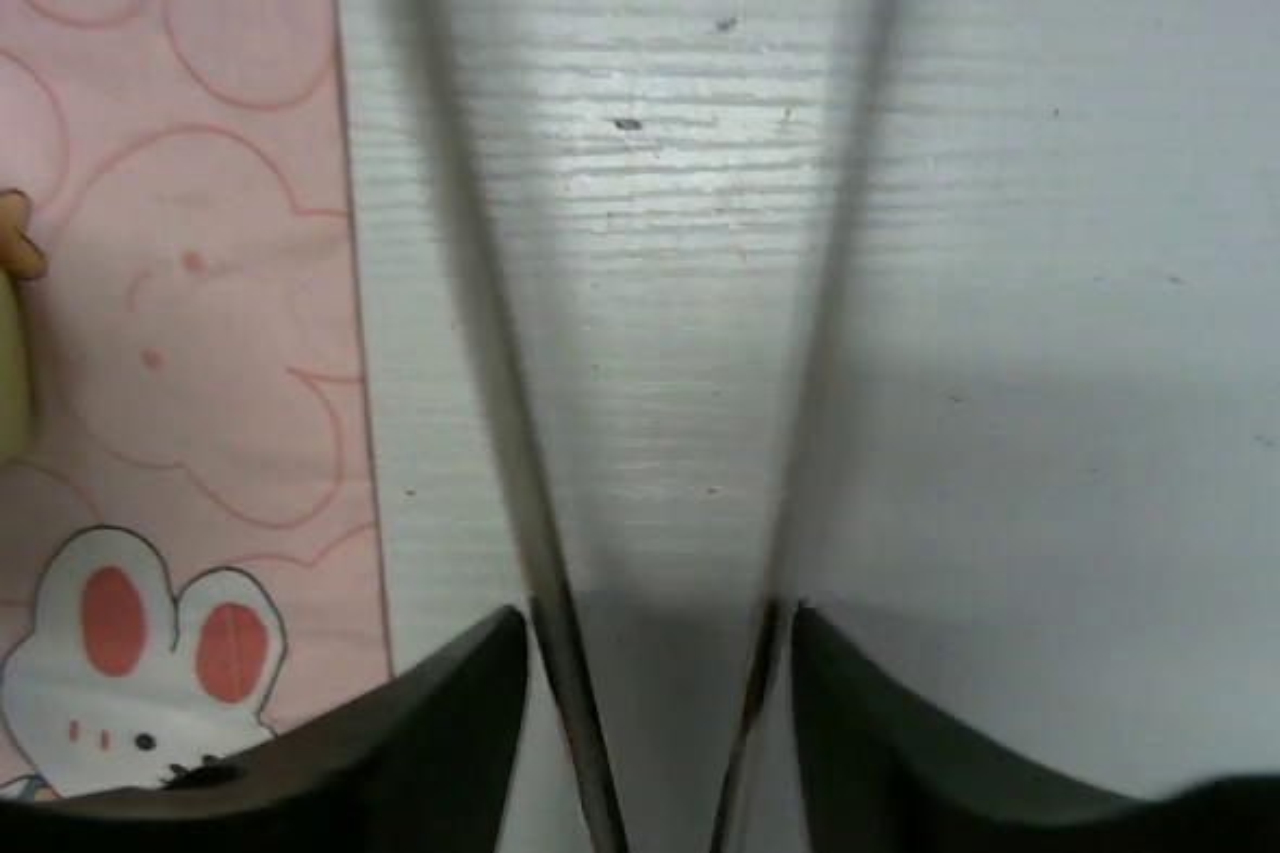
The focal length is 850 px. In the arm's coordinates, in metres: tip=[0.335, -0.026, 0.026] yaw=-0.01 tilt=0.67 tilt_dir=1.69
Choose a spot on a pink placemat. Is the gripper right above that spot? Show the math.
Pink placemat: pixel (189, 548)
Where the gripper would land: (671, 601)
Gap right in the picture ≈ -0.099 m
Gap up in the picture ≈ 0.007 m
Picture right, in the arm's axes = (cos(yaw), sin(yaw)) = (cos(-0.01), sin(-0.01)) = (1.000, -0.010)
Picture up, in the arm's axes = (-sin(yaw), cos(yaw)) = (0.010, 1.000)
Move = gap right · picture right + gap up · picture up = -0.099 · (1.000, -0.010) + 0.007 · (0.010, 1.000) = (-0.099, 0.008) m
Target = tip + move = (0.335, -0.026) + (-0.099, 0.008) = (0.236, -0.018) m
Length of the move = √((-0.099)² + 0.008²) = 0.099 m
Lined up (within 0.02 m)? 0.099 ≥ 0.02, so no
